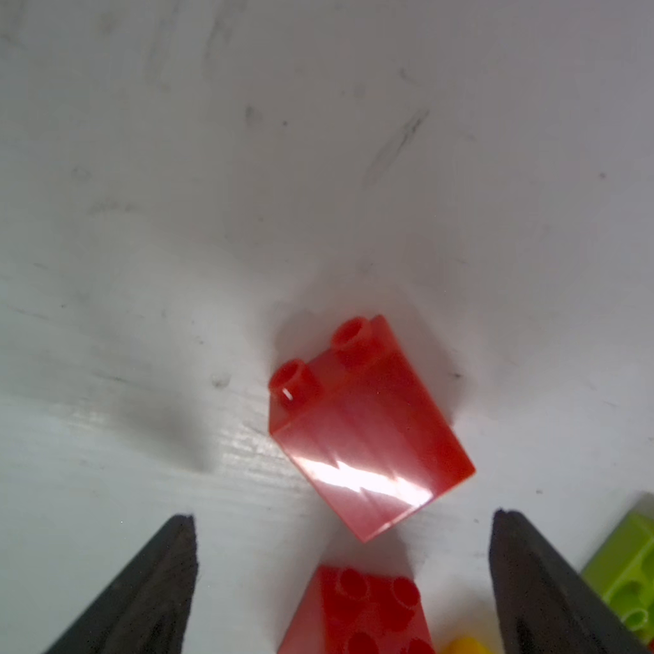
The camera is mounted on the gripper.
the red lego @ [361, 430] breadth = 3.1 cm.
